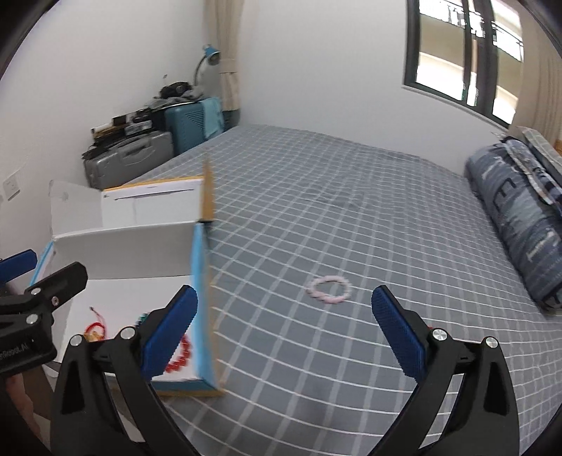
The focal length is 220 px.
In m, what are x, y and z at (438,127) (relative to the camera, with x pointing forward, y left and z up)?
(0.841, -0.796, 0.534)

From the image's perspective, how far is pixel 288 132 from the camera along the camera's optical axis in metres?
1.14

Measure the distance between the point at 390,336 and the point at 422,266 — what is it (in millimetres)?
450

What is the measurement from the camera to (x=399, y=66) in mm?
759

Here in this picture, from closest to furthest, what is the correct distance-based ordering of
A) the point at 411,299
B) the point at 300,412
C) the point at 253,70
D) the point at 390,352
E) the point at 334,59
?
1. the point at 300,412
2. the point at 390,352
3. the point at 411,299
4. the point at 334,59
5. the point at 253,70

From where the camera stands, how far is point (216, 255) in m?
0.42

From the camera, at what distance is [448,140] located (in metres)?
0.85

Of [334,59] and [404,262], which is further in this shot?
[334,59]

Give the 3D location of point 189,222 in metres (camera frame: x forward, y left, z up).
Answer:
(0.306, 0.147, 0.009)

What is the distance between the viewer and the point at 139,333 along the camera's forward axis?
0.06 metres

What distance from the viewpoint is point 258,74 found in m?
1.06

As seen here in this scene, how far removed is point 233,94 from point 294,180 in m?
0.79

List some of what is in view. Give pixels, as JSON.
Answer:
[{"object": "pink bead bracelet", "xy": [329, 289]}]

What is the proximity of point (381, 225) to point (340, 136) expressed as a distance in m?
0.73

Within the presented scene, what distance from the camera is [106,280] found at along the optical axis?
0.32m

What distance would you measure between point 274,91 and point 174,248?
3.760 feet

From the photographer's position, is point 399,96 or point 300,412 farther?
point 399,96

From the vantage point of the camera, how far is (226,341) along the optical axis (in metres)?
0.28
